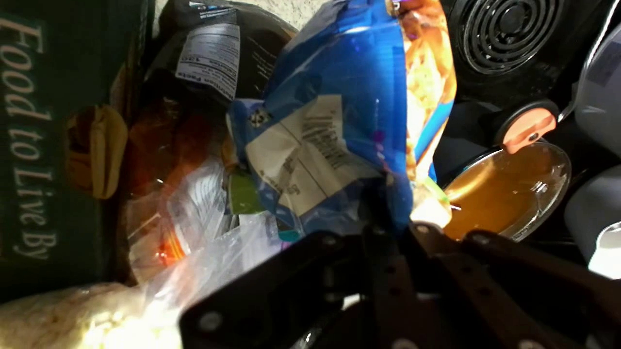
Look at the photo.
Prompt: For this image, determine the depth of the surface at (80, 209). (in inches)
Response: 9.1in.

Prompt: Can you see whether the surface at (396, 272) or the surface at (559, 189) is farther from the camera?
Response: The surface at (559, 189).

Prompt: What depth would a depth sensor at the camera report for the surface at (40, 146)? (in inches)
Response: 7.9in.

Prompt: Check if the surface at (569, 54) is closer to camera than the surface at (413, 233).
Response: No.

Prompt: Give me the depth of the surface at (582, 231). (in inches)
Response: 28.5in.

